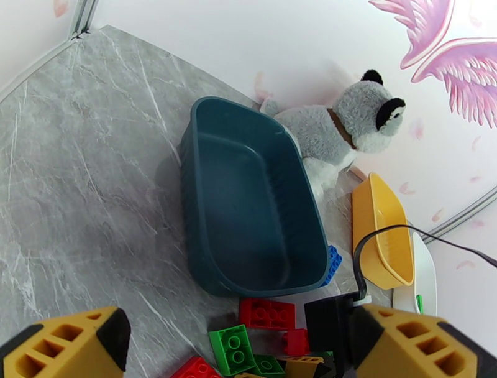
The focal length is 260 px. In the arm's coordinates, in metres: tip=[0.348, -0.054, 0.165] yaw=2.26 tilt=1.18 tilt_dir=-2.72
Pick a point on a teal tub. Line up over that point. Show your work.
Teal tub: pixel (249, 199)
Where the gripper would land: (147, 334)
Error right in the image ≈ 0.109 m
Error up in the image ≈ 0.186 m
Image right, in the arm's axes = (cos(yaw), sin(yaw)) = (cos(2.26), sin(2.26)) = (-0.636, 0.772)
Image up, in the arm's axes = (-sin(yaw), cos(yaw)) = (-0.772, -0.636)
Move = error right × image right + error up × image up = 0.109 × (-0.636, 0.772) + 0.186 × (-0.772, -0.636) = (-0.213, -0.034) m
New position = tip + move = (0.348, -0.054) + (-0.213, -0.034) = (0.135, -0.088) m
Distance to move = √((-0.213)² + (-0.034)²) = 0.216 m
Lined up before the move (within 0.02 m)? 0.216 ≥ 0.02, so no
